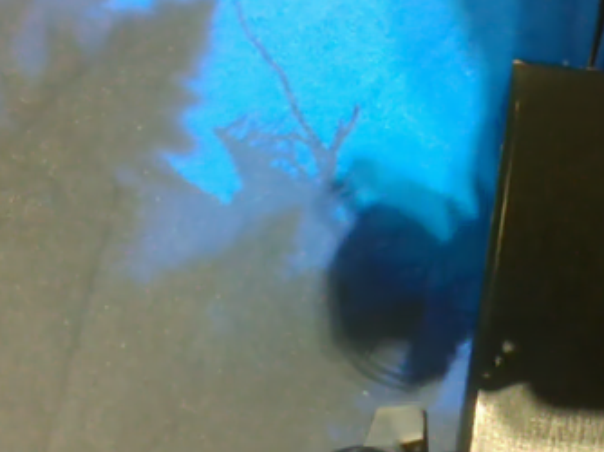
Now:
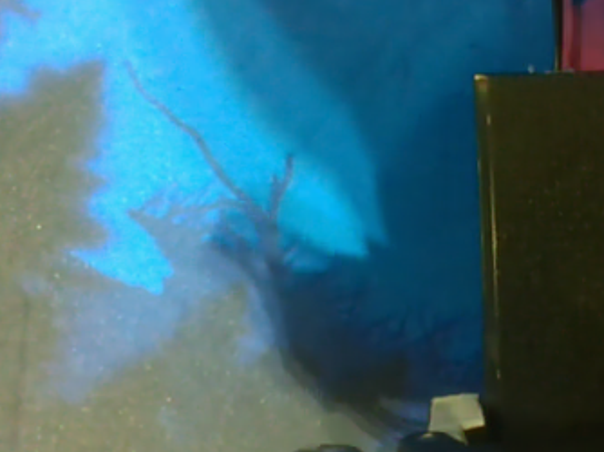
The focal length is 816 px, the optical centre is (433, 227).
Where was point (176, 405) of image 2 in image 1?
[223, 302]
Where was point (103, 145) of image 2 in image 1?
[204, 68]
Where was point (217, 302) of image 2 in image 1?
[274, 220]
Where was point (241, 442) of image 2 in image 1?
[271, 344]
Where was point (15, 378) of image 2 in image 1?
[96, 252]
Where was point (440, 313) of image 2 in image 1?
[461, 267]
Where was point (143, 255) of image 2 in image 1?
[220, 168]
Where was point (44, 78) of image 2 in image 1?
[166, 3]
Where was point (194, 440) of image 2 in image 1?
[233, 335]
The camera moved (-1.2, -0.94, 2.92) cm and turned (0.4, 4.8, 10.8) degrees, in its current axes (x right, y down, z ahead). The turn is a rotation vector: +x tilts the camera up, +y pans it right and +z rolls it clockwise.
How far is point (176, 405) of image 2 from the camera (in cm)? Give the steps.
Match in image 1: (223, 302)
Lens distortion: small
Without the rotation = (223, 302) rotated by (-0.4, -4.8, -10.8) degrees = (168, 355)
Shift in y = 355 - 405 = -50 px
Pixels from centre = 355 - 227 = 128 px
Depth = (focal length * move down - pixels from centre * move ahead) / shift = (816 * (-0.94) - 128 * 2.92) / (-50) = (-767.04 - 373.76) / (-50) = -1140.8 / (-50) = 22.8 cm
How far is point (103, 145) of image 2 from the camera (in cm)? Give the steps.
Match in image 1: (204, 68)
Lens distortion: small
Without the rotation = (204, 68) rotated by (-0.4, -4.8, -10.8) degrees = (103, 123)
Shift in y = 123 - 145 = -22 px
Pixels from centre = 123 - 227 = -104 px
Depth = (focal length * move down - pixels from centre * move ahead) / shift = (816 * (-0.94) - (-104) * 2.92) / (-22) = (-767.04 - (-303.68)) / (-22) = -463.36 / (-22) = 21.1 cm
